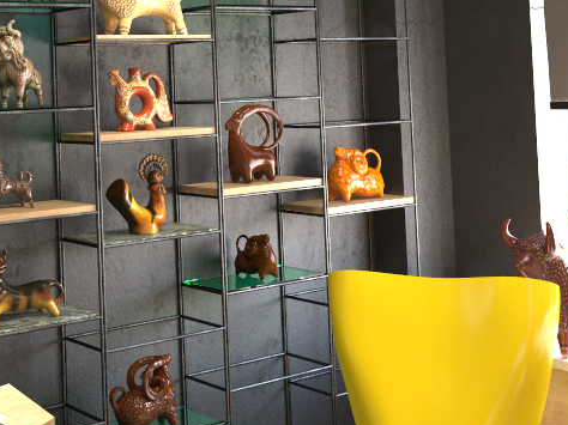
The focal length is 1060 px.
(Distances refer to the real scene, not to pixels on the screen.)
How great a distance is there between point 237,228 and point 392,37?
0.98 meters

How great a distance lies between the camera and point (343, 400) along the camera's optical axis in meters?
4.60

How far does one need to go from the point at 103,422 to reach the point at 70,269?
52cm

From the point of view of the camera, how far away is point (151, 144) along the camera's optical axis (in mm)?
3876

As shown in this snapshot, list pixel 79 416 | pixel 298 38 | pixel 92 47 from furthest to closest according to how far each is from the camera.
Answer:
pixel 298 38, pixel 79 416, pixel 92 47

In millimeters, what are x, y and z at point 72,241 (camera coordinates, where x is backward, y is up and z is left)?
(-3596, -101, 714)

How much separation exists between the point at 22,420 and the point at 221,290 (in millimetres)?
1124

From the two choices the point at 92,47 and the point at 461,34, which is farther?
the point at 461,34

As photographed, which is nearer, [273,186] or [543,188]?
[273,186]

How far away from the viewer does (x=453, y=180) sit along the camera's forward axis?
4.68 m

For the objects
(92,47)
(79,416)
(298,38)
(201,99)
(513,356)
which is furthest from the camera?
(298,38)

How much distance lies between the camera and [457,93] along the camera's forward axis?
4.61 meters

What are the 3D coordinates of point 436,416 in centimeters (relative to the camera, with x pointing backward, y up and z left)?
(-309, -54, -41)

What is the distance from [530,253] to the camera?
360 centimetres

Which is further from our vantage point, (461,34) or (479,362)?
(461,34)

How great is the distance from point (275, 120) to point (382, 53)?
1.96 ft

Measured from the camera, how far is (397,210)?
4.55m

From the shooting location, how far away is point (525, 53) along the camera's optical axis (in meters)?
4.33

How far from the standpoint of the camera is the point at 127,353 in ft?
12.7

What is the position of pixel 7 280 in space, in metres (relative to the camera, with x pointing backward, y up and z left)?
(-3.54, -0.23, 0.92)

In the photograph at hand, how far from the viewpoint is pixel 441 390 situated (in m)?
3.11

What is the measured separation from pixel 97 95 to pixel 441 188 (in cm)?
181

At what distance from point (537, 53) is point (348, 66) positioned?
0.76 meters
